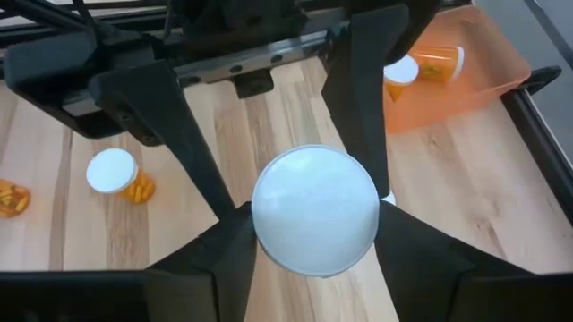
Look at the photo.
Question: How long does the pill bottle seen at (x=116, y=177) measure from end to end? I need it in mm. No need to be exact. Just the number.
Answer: 70

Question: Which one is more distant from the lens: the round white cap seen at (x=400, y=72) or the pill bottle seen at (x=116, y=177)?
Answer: round white cap

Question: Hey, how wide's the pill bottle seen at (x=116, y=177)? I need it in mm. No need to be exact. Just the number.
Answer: 42

